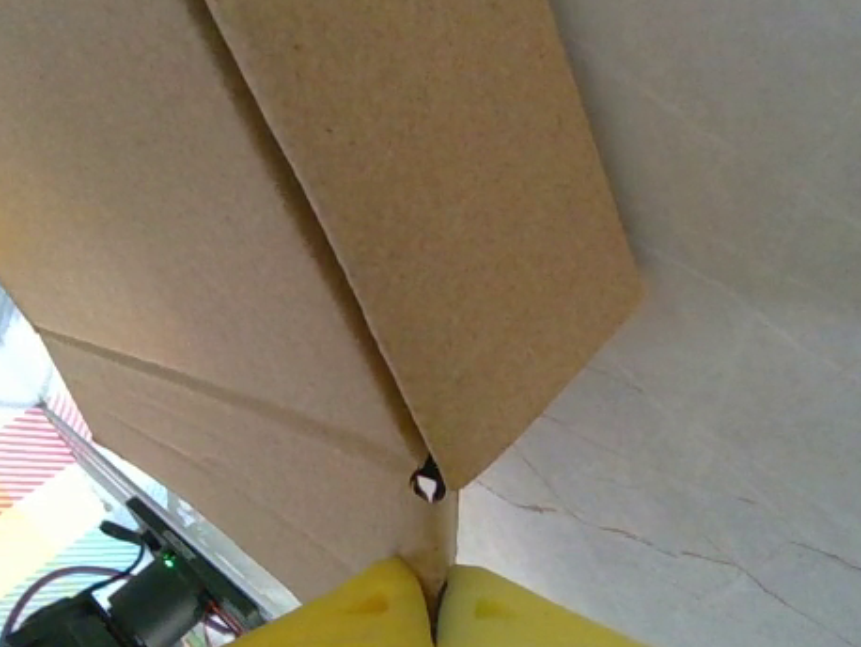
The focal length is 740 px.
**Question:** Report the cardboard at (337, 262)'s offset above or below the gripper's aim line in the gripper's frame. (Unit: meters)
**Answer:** Up 0.047 metres

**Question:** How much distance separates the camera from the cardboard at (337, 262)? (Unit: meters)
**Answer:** 0.071 metres

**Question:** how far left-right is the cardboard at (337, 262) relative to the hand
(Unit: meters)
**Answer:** Left 0.010 metres

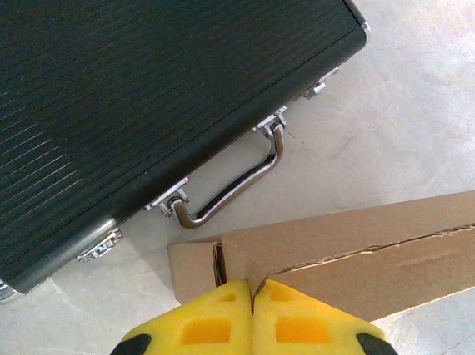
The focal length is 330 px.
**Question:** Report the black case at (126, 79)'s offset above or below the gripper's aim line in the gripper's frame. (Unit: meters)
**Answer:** Up 0.042 metres

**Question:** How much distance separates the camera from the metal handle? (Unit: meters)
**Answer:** 0.214 metres

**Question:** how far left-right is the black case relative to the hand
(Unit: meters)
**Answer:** Left 0.069 metres

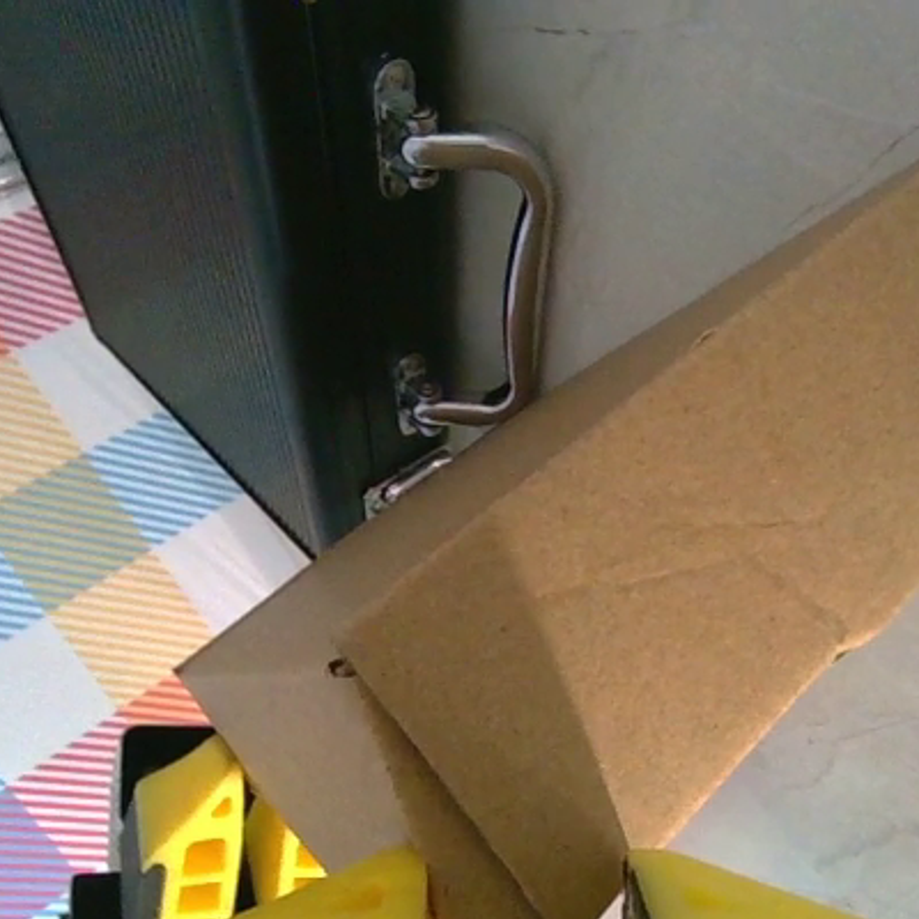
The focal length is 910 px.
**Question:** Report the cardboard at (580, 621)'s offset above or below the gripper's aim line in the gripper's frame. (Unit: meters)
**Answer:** Up 0.025 metres

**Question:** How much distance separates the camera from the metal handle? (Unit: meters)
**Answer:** 0.219 metres

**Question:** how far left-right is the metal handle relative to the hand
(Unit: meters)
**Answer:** Left 0.018 metres

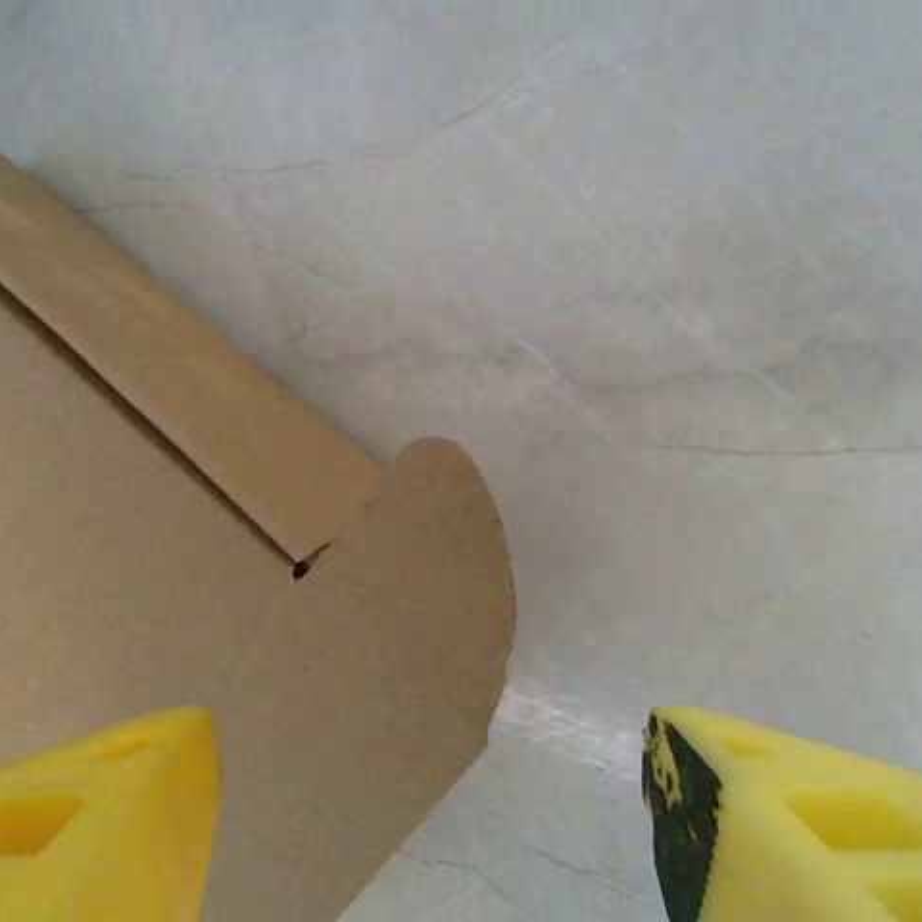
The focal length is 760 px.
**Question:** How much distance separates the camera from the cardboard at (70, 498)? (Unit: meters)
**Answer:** 0.149 metres

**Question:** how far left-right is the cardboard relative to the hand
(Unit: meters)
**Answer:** Left 0.071 metres

